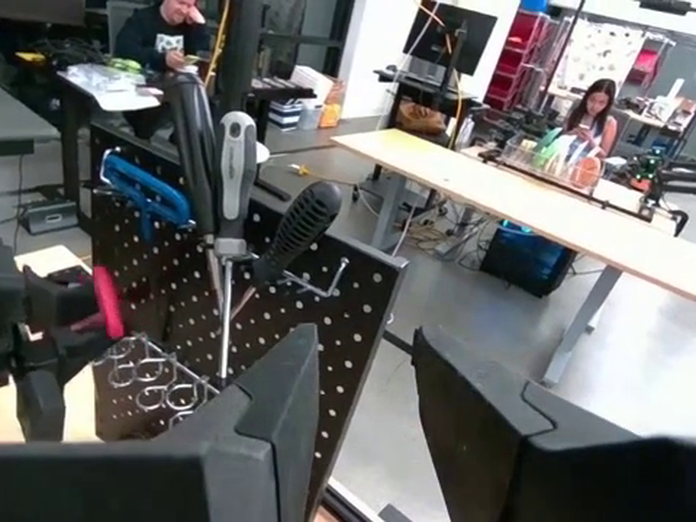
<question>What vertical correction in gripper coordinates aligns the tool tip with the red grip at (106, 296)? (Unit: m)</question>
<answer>0.112 m down</answer>
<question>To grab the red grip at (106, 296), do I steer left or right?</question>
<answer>Left</answer>
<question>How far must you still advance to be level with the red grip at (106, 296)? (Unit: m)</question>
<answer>About 0.267 m</answer>
